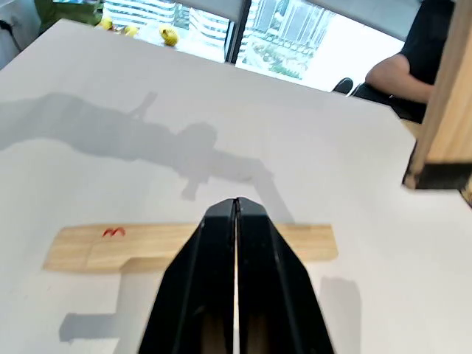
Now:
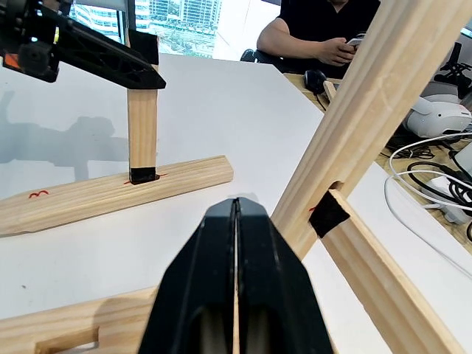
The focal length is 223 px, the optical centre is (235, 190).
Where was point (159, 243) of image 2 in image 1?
hidden
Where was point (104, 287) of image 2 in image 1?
out of view
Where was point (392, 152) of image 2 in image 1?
out of view
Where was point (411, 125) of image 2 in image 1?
out of view
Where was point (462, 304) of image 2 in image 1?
out of view
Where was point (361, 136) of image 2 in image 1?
out of view
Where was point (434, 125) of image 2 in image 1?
out of view
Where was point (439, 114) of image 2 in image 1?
out of view
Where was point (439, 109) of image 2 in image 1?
out of view
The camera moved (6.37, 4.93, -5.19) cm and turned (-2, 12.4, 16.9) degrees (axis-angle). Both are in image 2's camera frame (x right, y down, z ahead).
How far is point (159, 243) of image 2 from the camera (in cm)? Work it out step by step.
Match in image 1: hidden, so can't triangulate
Depth by eye: about 22.5 cm
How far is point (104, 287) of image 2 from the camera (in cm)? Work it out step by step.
Match in image 1: out of view, so can't triangulate
Depth by eye: about 18.8 cm
